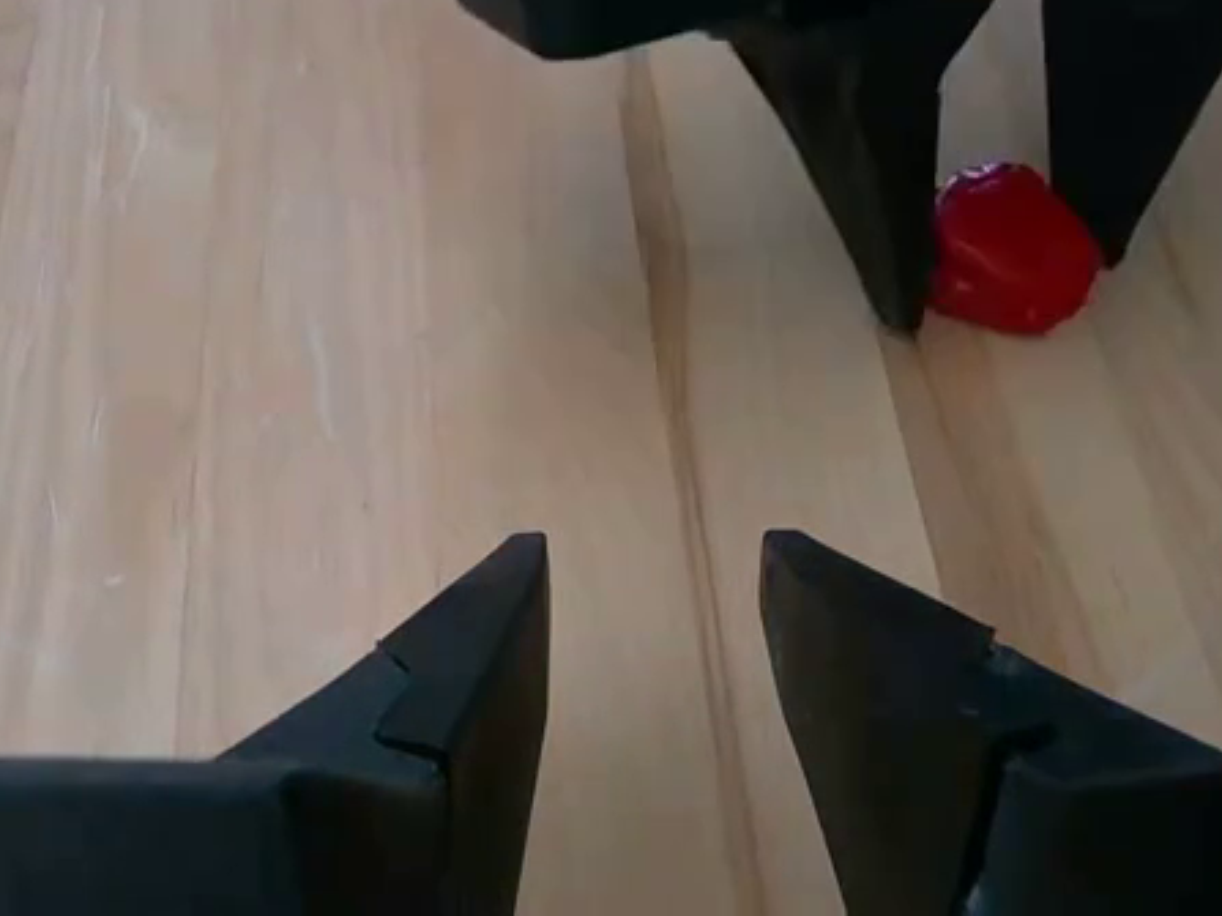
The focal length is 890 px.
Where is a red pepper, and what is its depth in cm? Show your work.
Position in the image: (1021, 258)
Edge pixels: (1010, 333), (1025, 167)
Size in pixels = sqrt((1025 - 1010)**2 + (333 - 167)**2) = 167 px
Real size ~ 3.3 cm
Distance from the camera = focal length * real size / size in pixels = 890 * 3.3 / 167 = 17.6 cm
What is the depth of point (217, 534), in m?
0.166
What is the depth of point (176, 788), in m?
0.034
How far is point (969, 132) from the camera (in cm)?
20.7
